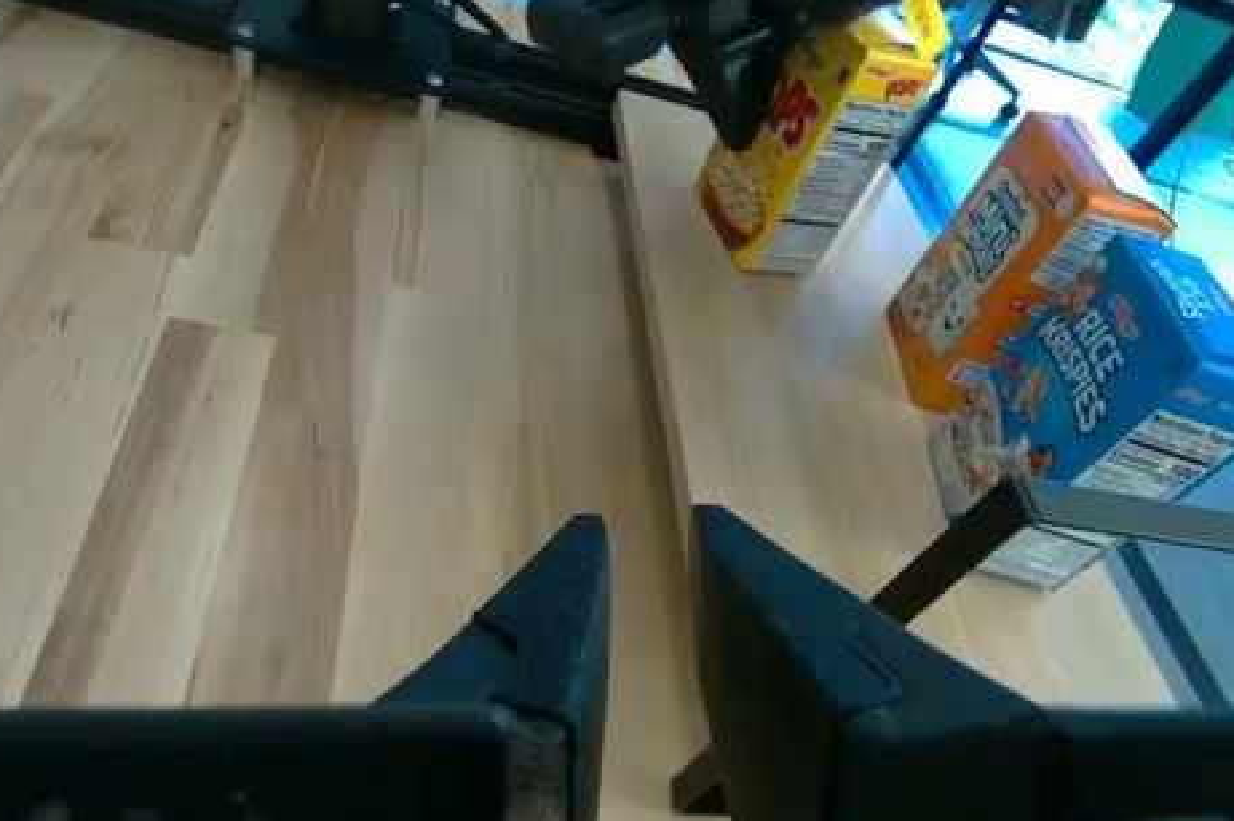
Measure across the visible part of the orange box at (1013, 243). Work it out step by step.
Real size ≈ 12.4 cm
Edge pixels: (895, 340), (1123, 154)
Apparent size = √((1123 - 895)² + (340 - 154)²) = 294 px
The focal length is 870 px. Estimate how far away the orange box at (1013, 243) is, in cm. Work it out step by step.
Depth = focal length · real size / apparent size = 870 · 12.4 / 294 = 36.7 cm
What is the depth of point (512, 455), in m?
0.37
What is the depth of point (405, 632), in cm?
30.4
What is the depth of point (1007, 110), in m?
3.53
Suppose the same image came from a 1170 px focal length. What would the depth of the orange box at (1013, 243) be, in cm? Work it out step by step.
Depth = focal length · real size / apparent size = 1170 · 12.4 / 294 = 49.3 cm
